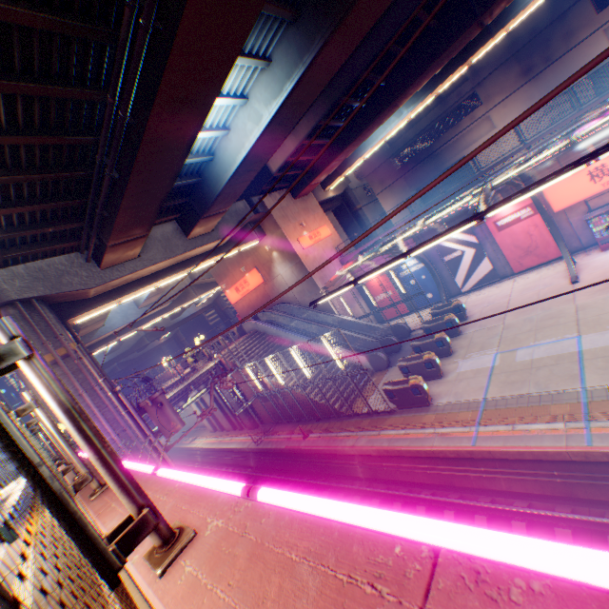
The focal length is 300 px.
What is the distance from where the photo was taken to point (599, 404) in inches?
348

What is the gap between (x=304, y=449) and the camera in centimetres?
1666

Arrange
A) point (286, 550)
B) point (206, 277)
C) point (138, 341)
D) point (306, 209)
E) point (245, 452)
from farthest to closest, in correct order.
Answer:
point (138, 341) > point (206, 277) > point (306, 209) > point (245, 452) > point (286, 550)

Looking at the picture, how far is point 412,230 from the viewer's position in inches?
487

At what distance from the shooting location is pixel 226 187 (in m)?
16.1

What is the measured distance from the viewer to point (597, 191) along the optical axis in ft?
53.3

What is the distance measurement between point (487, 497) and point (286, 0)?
56.1 ft

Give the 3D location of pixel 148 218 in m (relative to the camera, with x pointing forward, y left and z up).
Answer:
(14.01, 7.16, 3.96)

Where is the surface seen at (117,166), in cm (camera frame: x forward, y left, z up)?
(1067, 655, 482)

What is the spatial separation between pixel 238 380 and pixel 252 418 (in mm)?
3241

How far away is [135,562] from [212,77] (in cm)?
1062

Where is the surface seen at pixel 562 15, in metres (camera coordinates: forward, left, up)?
(27.47, -23.31, 26.05)

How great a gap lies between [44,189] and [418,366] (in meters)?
17.4

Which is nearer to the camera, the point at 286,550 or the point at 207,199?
the point at 286,550

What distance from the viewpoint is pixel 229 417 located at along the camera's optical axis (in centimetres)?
2608

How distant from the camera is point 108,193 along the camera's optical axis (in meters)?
11.9

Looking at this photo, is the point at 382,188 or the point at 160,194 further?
the point at 382,188

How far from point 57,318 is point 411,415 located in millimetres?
17178

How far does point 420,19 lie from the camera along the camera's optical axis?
15188mm

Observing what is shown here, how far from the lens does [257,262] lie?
2833 centimetres

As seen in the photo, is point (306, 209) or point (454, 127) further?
point (454, 127)

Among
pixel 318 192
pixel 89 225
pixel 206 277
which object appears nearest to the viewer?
pixel 89 225

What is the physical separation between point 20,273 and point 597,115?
23978mm
